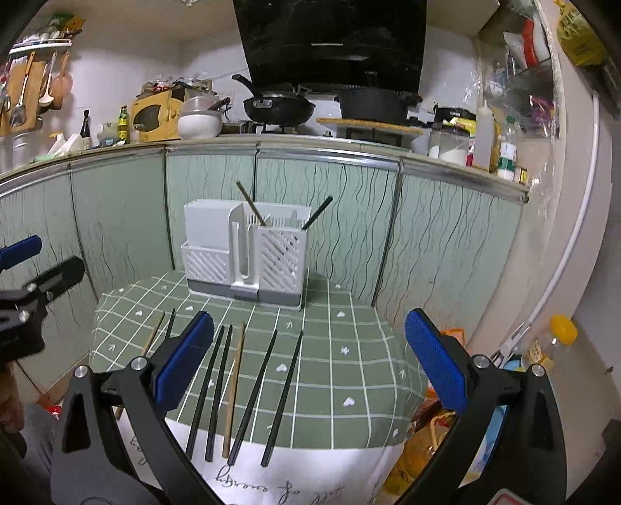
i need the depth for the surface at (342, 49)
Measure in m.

0.817 m.

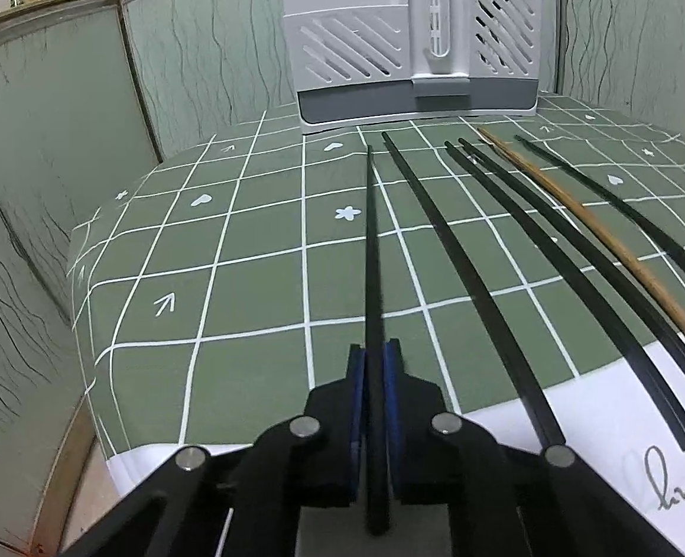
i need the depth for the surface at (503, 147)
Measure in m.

0.241 m.

